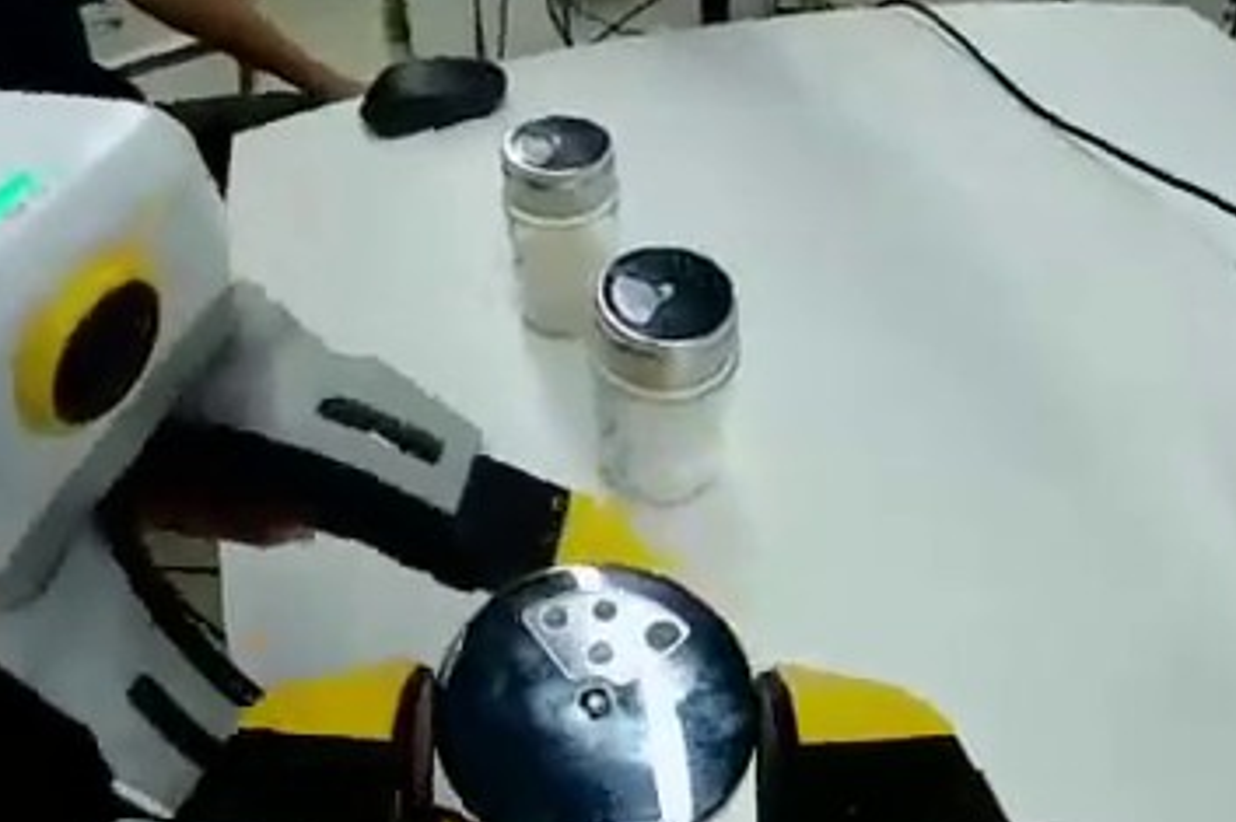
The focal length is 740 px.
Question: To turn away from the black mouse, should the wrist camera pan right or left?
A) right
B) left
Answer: A)

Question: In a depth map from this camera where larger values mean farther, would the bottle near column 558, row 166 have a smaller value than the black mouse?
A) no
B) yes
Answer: B)

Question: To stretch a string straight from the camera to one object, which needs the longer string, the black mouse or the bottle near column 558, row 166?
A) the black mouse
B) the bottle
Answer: A)

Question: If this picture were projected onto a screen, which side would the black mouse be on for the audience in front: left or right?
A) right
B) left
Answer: B)

